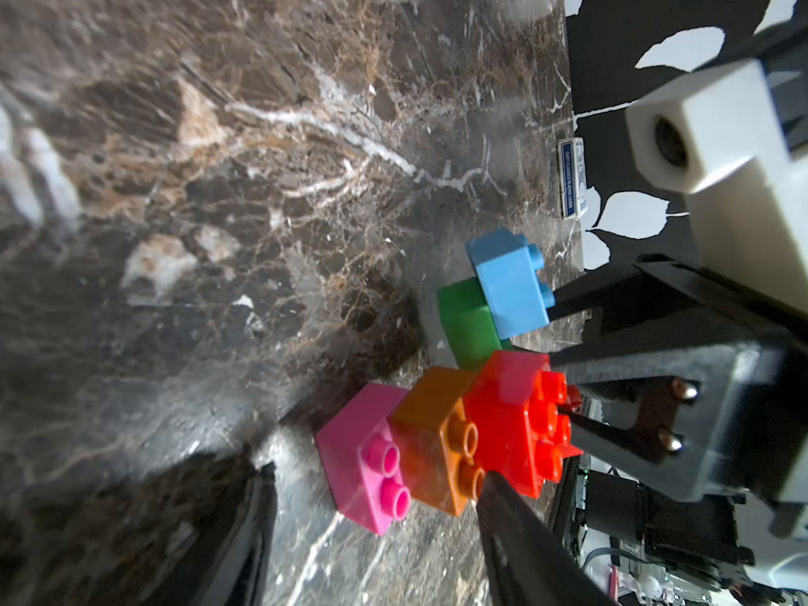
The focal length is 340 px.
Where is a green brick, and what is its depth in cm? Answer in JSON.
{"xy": [464, 314], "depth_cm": 13.4}
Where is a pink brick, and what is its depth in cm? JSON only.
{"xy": [356, 447], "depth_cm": 10.2}
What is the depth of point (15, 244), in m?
0.060
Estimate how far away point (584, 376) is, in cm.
12.5
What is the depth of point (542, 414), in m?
0.107
